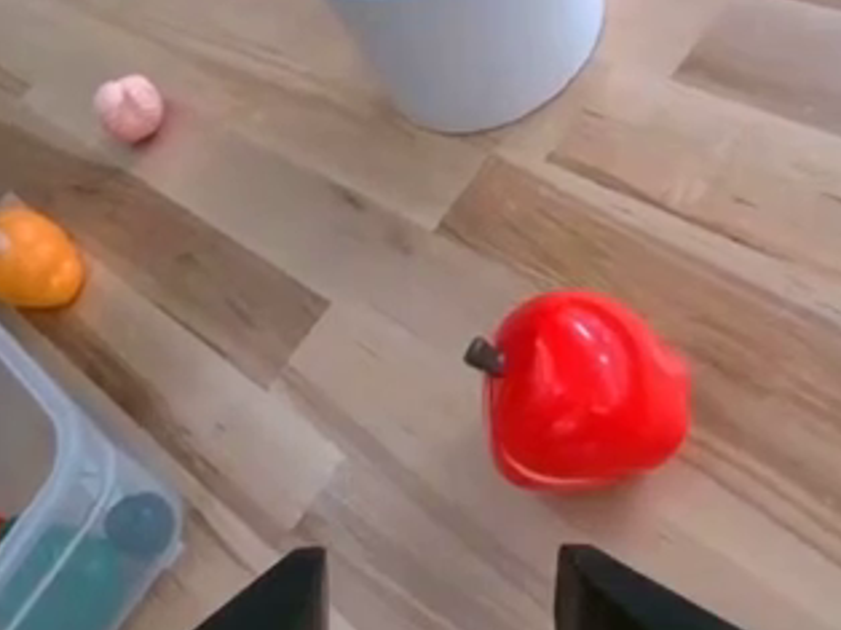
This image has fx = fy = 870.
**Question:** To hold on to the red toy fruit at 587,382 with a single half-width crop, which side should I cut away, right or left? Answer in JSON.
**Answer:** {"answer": "left"}

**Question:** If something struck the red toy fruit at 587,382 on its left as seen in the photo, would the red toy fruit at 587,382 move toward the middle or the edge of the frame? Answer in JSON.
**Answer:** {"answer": "the edge"}

